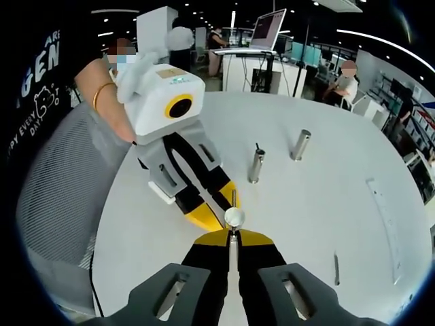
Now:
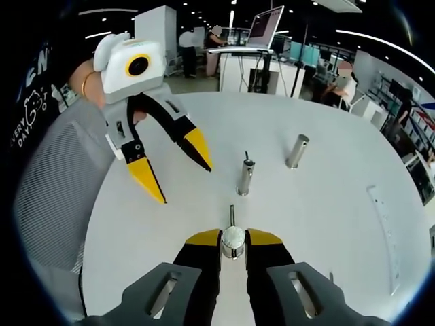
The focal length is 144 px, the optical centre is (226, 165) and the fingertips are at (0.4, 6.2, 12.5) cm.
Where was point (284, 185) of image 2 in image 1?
[289, 174]
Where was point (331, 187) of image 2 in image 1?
[332, 177]
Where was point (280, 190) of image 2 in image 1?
[286, 178]
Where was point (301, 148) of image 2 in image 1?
[304, 142]
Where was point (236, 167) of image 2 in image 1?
[246, 158]
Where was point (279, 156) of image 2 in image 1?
[283, 148]
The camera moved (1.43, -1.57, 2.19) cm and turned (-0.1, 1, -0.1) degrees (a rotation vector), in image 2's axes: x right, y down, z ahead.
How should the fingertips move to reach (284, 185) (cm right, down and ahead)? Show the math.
Same point in image 1: (289, 174)
Lens distortion: small
Corrected for the turn = (289, 174) rotated by (0.1, -1, 0.1) degrees = (286, 174)
Disparity in y = 174 - 185 = -11 px
Pixels from centre = 174 - 165 = 9 px
Depth = (focal length * move down - pixels from centre * move ahead) / disparity = (144 * (-1.57) - 9 * 2.19) / (-11) = (-226.08 - 19.71) / (-11) = -245.79 / (-11) = 22.3 cm
Right of the camera ≈ 9.6 cm
Down from the camera ≈ 3.2 cm
From the fingertips = (right, down, depth) - fingertips = (9.6, 3.2, 22.3) - (0.4, 6.2, 12.5) = (9.2, -3.0, 9.8) cm
Between the fingers? no
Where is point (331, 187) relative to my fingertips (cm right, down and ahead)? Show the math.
Same point in image 1: (332, 177)
Lens distortion: too large to triangulate
Depth by eye ≈ 21.9 cm
Right of the camera ≈ 19.9 cm
Down from the camera ≈ 4.1 cm
From the fingertips = (right, down, depth) - fingertips = (19.9, 4.1, 21.9) - (0.4, 6.2, 12.5) = (19.5, -2.1, 9.4) cm
Between the fingers? no
